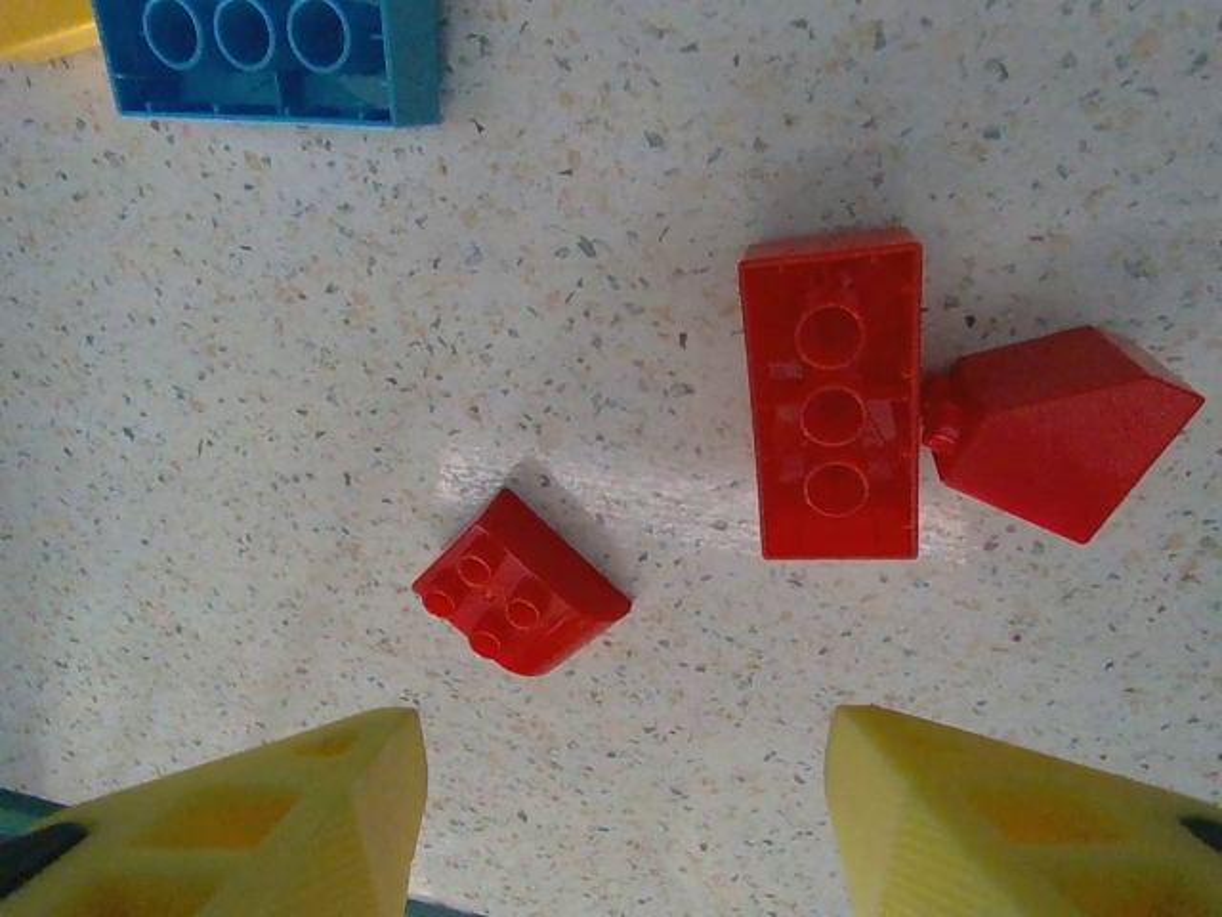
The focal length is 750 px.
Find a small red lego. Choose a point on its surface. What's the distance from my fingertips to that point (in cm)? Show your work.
Where the fingertips would meet: at (624, 744), depth ~ 9.3 cm
Small red lego: at (520, 583), depth ~ 18.6 cm
Forward = object depth - fingertip depth = 18.6 - 9.3 = 9.3 cm
Right of the fingertips ~ -2.5 cm
Down from the fingertips ~ -0.5 cm
Distance = sqrt(forward**2 + right**2 + down**2) = sqrt(9.3**2 + (-2.5)**2 + (-0.5)**2) = 9.6 cm
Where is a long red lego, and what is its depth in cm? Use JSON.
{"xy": [831, 396], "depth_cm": 14.4}
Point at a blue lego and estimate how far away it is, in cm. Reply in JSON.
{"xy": [268, 58], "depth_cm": 14.1}
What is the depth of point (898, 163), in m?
0.143
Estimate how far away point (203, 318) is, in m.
0.198
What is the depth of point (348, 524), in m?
0.217
